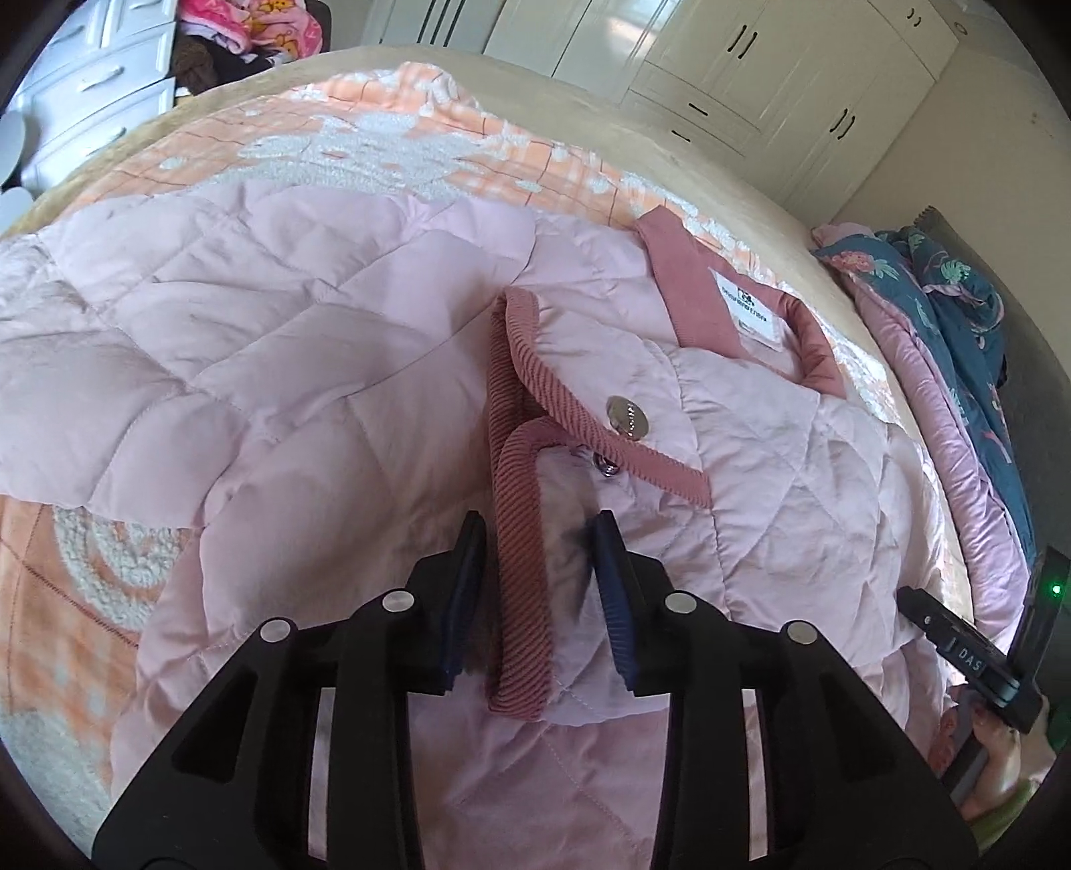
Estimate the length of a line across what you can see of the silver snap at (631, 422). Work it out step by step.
Physical size ≈ 1.6 cm
Edges: (608, 400), (645, 436)
Apparent size = √((645 − 608)² + (436 − 400)²) = 52 px
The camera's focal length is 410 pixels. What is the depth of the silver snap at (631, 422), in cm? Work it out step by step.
Depth = focal length × physical size ÷ apparent size = 410 × 1.6 ÷ 52 = 12.6 cm
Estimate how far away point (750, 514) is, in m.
0.127
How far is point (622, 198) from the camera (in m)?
0.373
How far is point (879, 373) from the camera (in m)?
0.528
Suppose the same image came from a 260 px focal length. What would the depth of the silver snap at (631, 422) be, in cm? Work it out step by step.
Depth = focal length × physical size ÷ apparent size = 260 × 1.6 ÷ 52 = 8.0 cm
